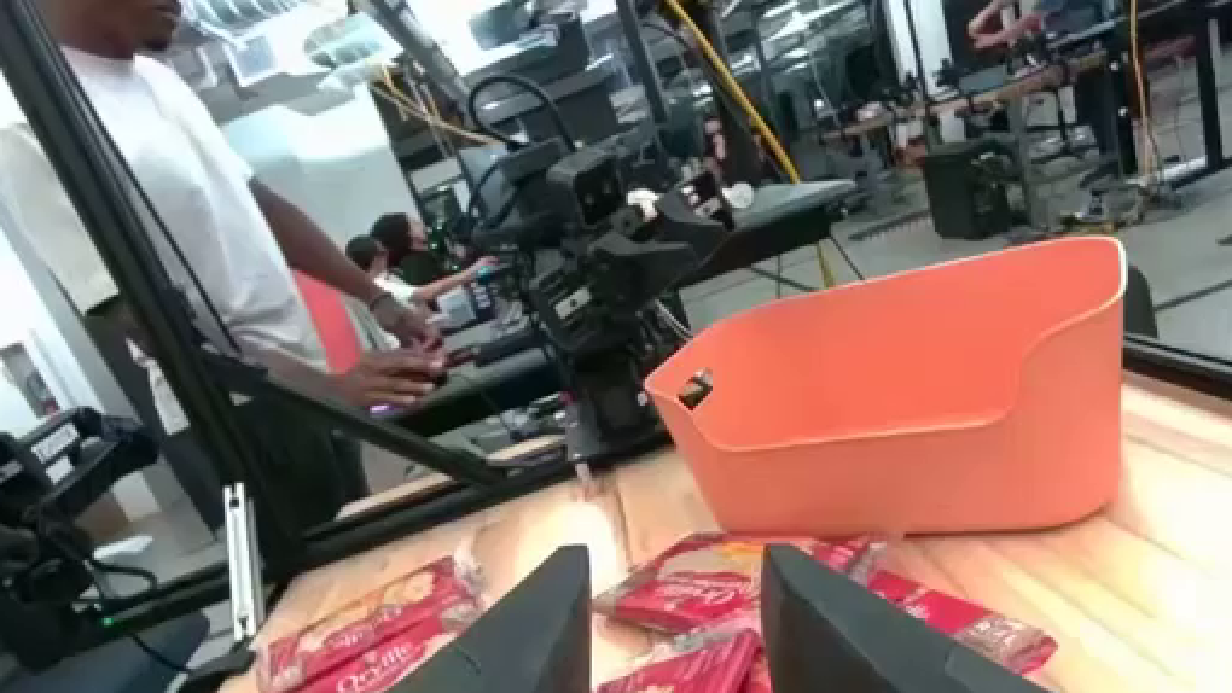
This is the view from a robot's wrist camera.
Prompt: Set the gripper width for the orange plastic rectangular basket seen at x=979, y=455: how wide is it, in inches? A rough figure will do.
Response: Close to 10 inches.

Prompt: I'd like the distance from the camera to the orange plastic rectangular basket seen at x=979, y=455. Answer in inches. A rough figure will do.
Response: Its depth is about 16 inches.

